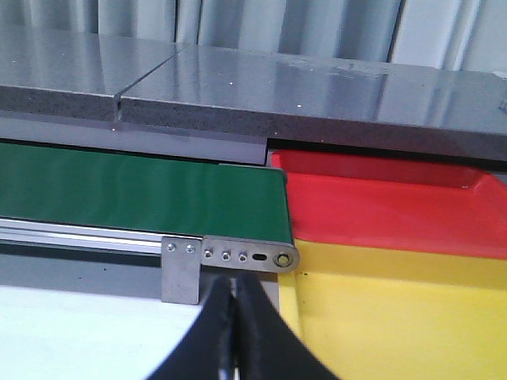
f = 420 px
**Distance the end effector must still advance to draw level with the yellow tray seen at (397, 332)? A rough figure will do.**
Counting only the direction the gripper points, the yellow tray seen at (397, 332) is ahead of the jaw tips by 194 millimetres.

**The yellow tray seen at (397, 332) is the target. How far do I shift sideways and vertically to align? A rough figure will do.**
Lining up the fingers on the yellow tray seen at (397, 332) means moving them 133 millimetres to the right and 162 millimetres down.

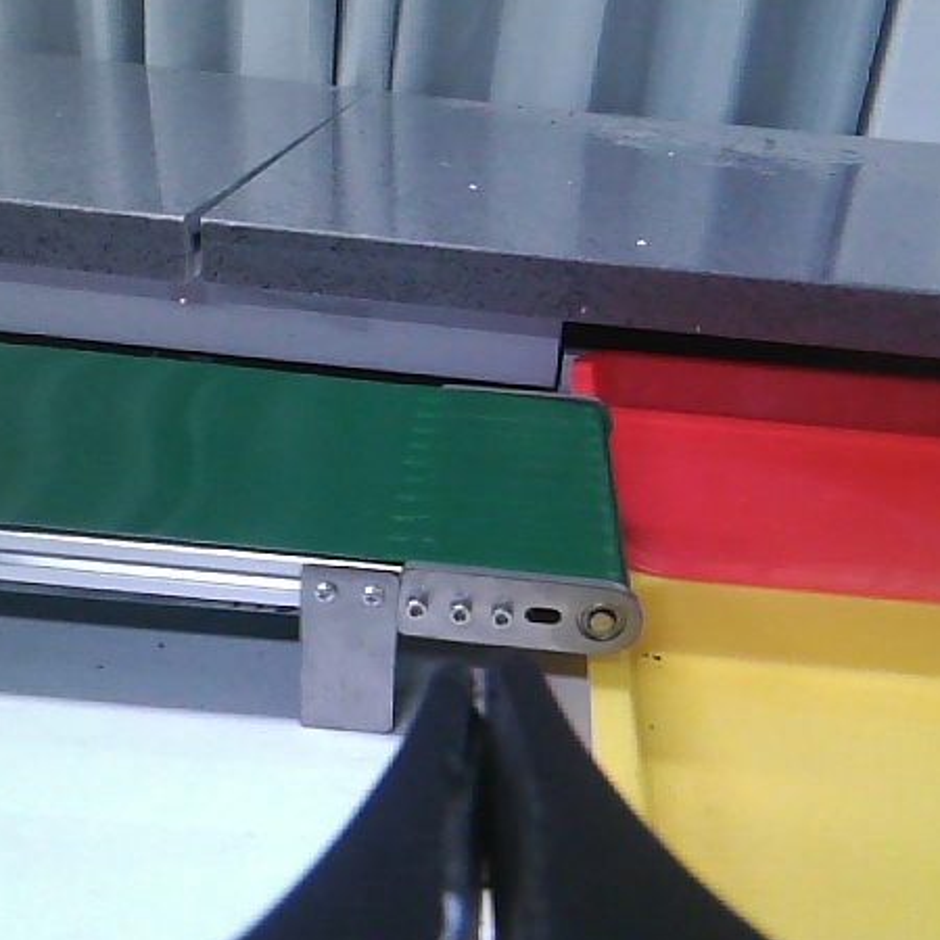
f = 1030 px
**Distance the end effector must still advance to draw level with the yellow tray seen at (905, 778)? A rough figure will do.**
Counting only the direction the gripper points, the yellow tray seen at (905, 778) is ahead of the jaw tips by 205 millimetres.

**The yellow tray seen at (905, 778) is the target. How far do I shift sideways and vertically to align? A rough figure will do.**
Lining up the fingers on the yellow tray seen at (905, 778) means moving them 145 millimetres to the right and 161 millimetres down.

